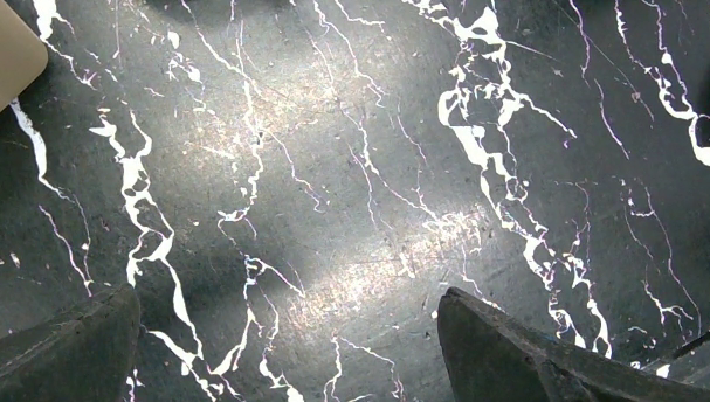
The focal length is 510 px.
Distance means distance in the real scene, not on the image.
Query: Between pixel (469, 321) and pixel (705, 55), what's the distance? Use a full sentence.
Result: Pixel (469, 321) and pixel (705, 55) are 12.8 in apart.
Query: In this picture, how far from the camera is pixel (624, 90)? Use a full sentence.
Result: The depth of pixel (624, 90) is 13.4 in.
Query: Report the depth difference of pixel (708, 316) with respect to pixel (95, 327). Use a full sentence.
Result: The extra depth of pixel (708, 316) over pixel (95, 327) is 9.7 in.
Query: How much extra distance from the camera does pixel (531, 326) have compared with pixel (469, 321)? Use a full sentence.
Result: Compared with pixel (469, 321), pixel (531, 326) is farther from the lens by 7.8 in.
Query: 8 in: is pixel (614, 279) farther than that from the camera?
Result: yes
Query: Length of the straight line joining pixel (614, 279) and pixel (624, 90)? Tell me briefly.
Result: Straight-line distance, pixel (614, 279) to pixel (624, 90): 4.7 in.
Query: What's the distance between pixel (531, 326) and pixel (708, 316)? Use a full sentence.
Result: The 3D distance between pixel (531, 326) and pixel (708, 316) comes to 5.0 in.
